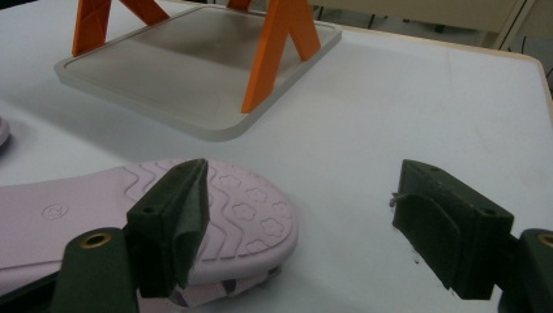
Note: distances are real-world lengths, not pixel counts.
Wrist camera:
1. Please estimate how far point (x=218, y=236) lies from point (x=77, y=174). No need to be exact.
Around 15 centimeters.
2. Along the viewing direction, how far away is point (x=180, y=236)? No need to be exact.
It's 7 centimeters away.
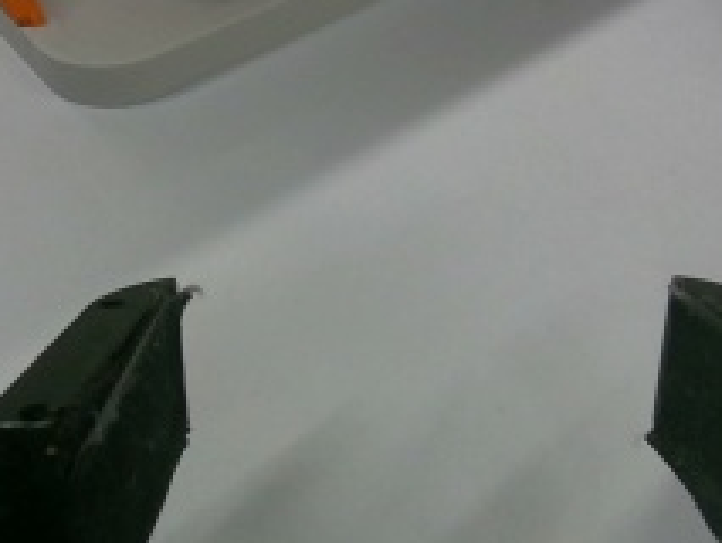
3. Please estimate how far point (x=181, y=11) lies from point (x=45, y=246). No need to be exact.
Around 8 centimeters.
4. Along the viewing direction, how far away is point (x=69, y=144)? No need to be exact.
It's 17 centimeters away.
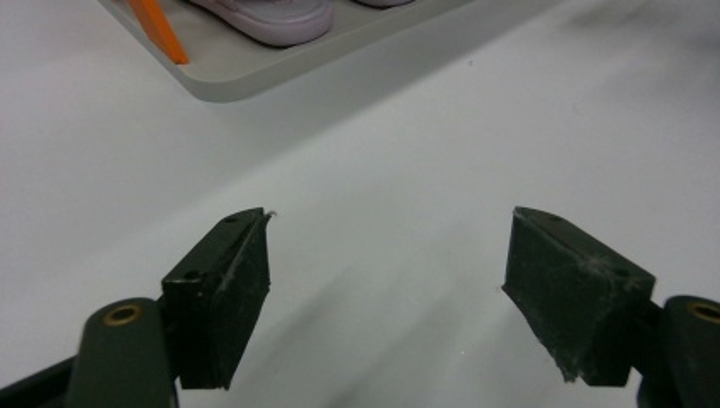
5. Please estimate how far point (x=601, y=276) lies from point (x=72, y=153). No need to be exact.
Around 20 centimeters.
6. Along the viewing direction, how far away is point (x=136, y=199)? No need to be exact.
It's 15 centimeters away.
